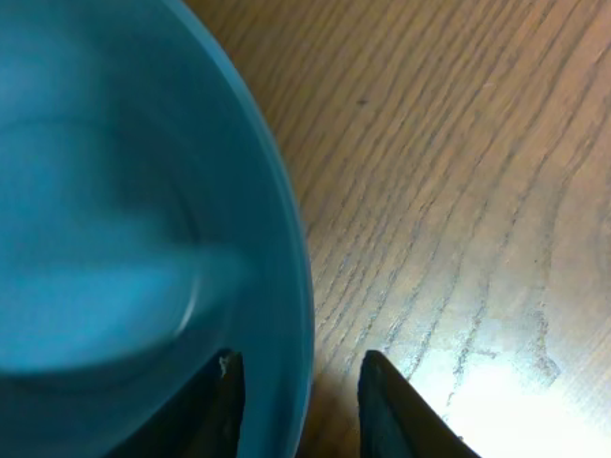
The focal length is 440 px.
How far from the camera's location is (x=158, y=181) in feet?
0.45

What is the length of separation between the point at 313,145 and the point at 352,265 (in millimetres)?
41

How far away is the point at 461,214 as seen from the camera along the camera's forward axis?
0.465 feet

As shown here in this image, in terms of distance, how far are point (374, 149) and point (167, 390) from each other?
3.98 inches

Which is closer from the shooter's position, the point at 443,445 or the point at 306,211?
the point at 443,445

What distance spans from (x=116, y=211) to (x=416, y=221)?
0.10 metres

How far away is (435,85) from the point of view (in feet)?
0.45

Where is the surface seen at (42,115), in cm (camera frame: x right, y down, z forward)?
(-8.1, -3.5, 13.3)

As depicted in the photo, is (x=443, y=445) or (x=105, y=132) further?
(x=105, y=132)

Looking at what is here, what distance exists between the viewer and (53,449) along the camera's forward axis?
14.2cm

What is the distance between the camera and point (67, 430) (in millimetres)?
144

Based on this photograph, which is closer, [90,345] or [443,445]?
[443,445]

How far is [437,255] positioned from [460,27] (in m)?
0.07

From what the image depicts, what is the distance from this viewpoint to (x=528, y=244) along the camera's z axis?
0.14 meters

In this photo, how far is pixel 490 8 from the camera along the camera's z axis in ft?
0.44

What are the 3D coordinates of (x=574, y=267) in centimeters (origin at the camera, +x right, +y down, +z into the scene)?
(8.7, 1.2, 14.4)

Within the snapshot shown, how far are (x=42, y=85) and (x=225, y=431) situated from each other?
0.12m

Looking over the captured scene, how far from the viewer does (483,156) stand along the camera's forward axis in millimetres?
140

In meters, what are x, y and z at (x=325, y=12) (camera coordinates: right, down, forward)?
(0.006, -0.066, 0.135)

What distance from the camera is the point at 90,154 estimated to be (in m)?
0.14
